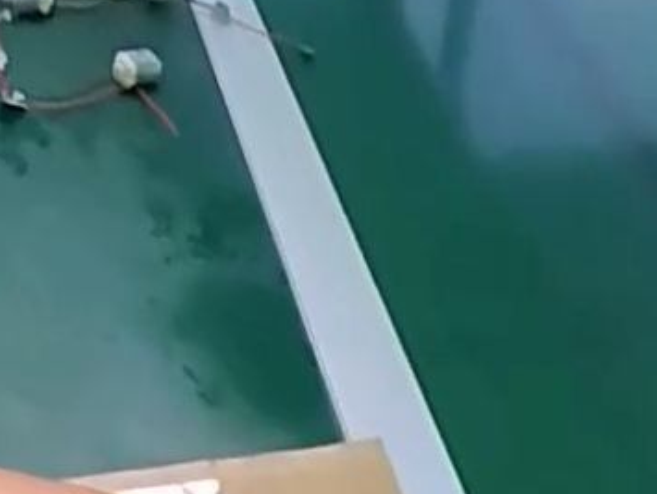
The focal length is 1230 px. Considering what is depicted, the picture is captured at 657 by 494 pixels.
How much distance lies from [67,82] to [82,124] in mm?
39

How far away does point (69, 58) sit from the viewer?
739mm

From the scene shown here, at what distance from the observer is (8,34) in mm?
769

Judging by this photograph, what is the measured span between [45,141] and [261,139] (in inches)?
4.76

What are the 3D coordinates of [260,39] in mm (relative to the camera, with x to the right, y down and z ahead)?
(-43, -127, 775)

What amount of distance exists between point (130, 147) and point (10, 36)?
5.43 inches

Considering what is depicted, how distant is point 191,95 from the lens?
71.2 cm

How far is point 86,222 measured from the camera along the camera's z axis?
0.647 meters

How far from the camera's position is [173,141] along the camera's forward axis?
0.681m

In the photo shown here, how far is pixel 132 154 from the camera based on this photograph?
687mm

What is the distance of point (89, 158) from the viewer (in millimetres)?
685

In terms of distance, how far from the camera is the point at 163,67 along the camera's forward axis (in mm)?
726

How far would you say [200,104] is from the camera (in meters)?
0.704

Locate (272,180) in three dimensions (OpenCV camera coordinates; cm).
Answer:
(-3.1, -3.6, 69.1)

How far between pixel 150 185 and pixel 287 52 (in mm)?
183

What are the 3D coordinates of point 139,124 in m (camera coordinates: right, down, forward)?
(-0.107, -0.069, 0.706)

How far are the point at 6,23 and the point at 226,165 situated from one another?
0.207 m
